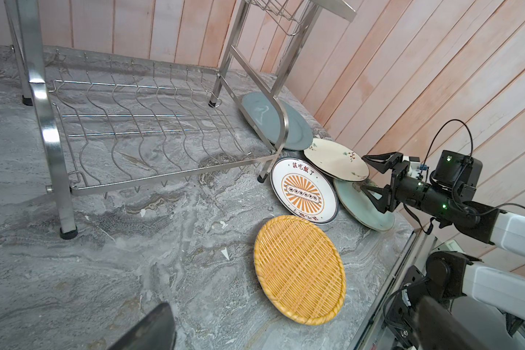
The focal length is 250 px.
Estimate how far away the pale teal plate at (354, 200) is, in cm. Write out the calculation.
Physical size ≈ 16.7 cm
Edges: (341, 180), (387, 230)
Size in the image = √((387 - 341)² + (230 - 180)²) = 68 px
Depth = focal length × physical size / size in the image = 250 × 16.7 / 68 = 61.4 cm
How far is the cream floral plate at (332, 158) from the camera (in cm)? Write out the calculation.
Physical size ≈ 17.9 cm
Edges: (309, 147), (368, 176)
Size in the image = √((368 - 309)² + (176 - 147)²) = 66 px
Depth = focal length × physical size / size in the image = 250 × 17.9 / 66 = 67.8 cm
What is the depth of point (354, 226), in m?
0.59
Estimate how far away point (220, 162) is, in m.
0.50
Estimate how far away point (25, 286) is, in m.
0.25
